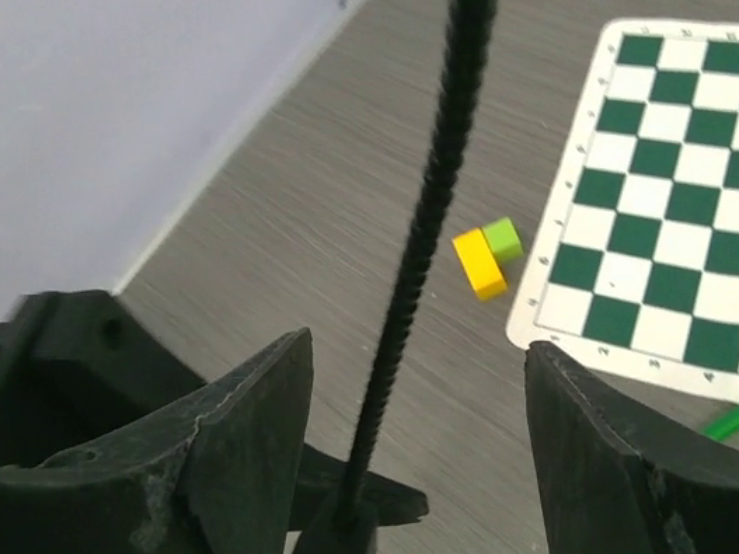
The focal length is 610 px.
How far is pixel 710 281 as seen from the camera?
43.1cm

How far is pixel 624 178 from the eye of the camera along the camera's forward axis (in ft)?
1.605

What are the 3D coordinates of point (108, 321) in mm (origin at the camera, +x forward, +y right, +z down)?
(147, -61, 11)

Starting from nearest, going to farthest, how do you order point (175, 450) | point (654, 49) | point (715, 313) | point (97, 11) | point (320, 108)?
point (175, 450) → point (715, 313) → point (654, 49) → point (97, 11) → point (320, 108)

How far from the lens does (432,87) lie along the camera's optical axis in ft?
2.002

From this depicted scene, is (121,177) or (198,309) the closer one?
(198,309)

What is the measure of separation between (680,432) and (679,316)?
39.3cm

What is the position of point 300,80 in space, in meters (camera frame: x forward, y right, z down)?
(0.678, -0.074, -0.216)

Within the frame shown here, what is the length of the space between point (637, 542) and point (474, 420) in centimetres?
40.3

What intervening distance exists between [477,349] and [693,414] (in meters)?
0.164

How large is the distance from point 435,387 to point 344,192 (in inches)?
8.56

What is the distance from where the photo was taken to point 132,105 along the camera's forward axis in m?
0.645

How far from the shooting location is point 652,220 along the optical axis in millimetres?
466

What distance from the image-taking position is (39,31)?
55.3 centimetres

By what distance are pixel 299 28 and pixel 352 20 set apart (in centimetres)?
8.8

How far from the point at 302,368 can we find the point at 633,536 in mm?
88

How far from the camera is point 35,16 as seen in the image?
1.787 ft

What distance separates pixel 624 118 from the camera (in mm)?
512

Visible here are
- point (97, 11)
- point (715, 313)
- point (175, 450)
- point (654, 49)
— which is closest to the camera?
point (175, 450)

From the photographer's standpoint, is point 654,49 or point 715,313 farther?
point 654,49

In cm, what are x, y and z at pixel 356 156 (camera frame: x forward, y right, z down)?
(60.5, -1.1, -11.9)

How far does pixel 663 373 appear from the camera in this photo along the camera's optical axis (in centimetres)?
41.9
